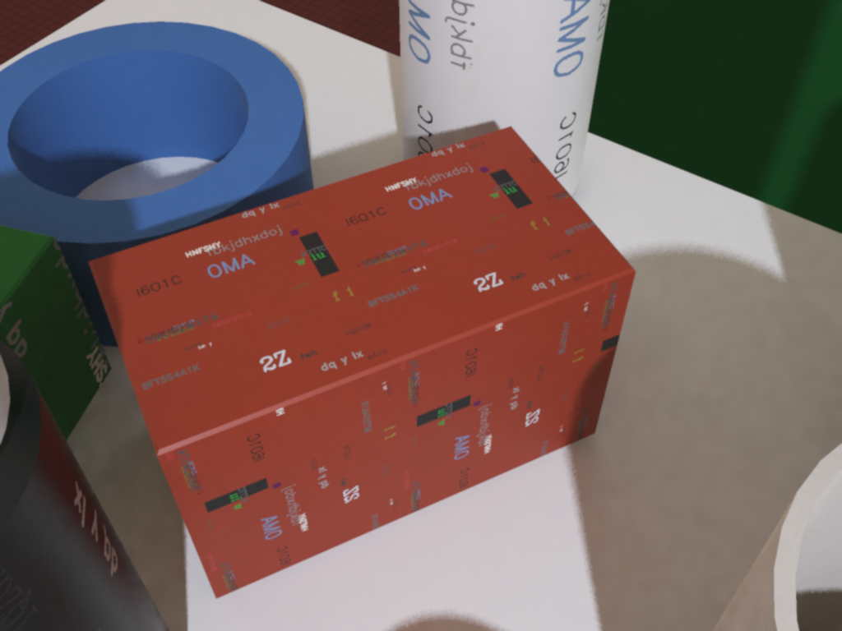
### Who's closer to the camera, the spot at pixel [160, 178] or the spot at pixel [252, 477]?
[A] the spot at pixel [252, 477]
[B] the spot at pixel [160, 178]
A

### How far do you reckon the spot at pixel [511, 415] is from the box near [365, 348]?
[A] 0.14 m
[B] 0.06 m
[C] 0.09 m
B

### Along the viewing direction, how far away is the box near [365, 348]?
[A] 0.43 m
[B] 0.21 m
B

### Is the spot at pixel [230, 136] nearer the camera than the spot at pixel [511, 415] is?
[A] No
[B] Yes
A

### Determine whether the spot at pixel [336, 529] is positioned farther from the camera than the spot at pixel [67, 62].
[A] No
[B] Yes
A

### Quick one: depth of the spot at pixel [53, 249]?
[A] 0.52 m
[B] 1.07 m
[C] 0.25 m
[D] 2.21 m
C

### How far is the spot at pixel [67, 62] from the spot at pixel [53, 249]?
[A] 0.21 m
[B] 0.05 m
[C] 0.43 m
[D] 0.10 m
D

